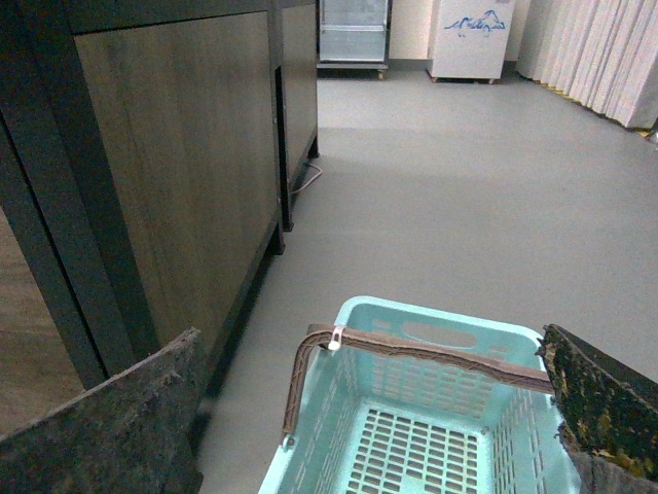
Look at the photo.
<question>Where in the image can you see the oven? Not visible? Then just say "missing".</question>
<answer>missing</answer>
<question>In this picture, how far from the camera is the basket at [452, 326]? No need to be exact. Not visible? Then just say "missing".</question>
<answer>59 cm.</answer>
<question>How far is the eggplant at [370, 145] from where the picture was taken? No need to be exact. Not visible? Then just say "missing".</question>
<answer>missing</answer>
